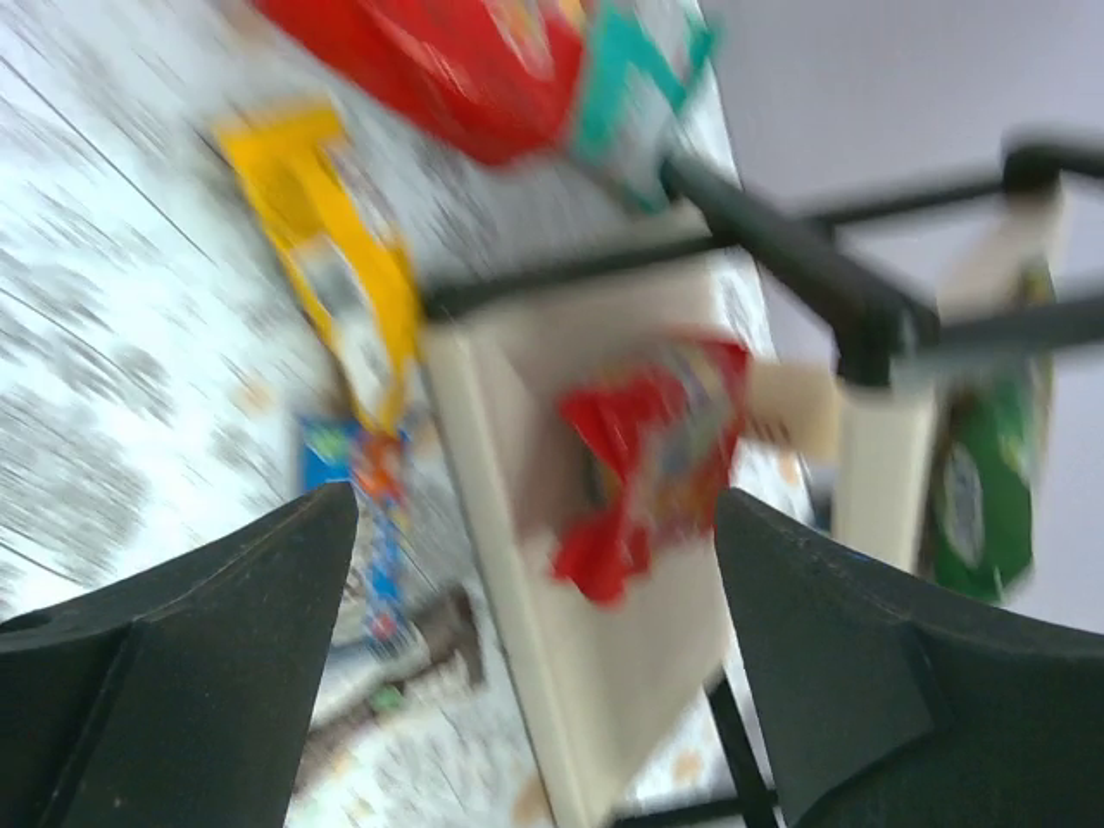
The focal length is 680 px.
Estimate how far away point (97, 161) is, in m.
0.225
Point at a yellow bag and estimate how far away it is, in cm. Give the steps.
Position in the image: (316, 202)
Edges: (270, 113), (406, 384)
Size in the image = √((406 - 270)² + (384 - 113)²) = 303 px
Real size ≈ 12.5 cm
Distance = focal length × real size / size in the image = 680 × 12.5 / 303 = 28.1 cm
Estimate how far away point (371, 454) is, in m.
0.311
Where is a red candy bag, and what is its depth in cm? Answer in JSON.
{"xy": [658, 421], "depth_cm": 35.0}
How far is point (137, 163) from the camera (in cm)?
23.4
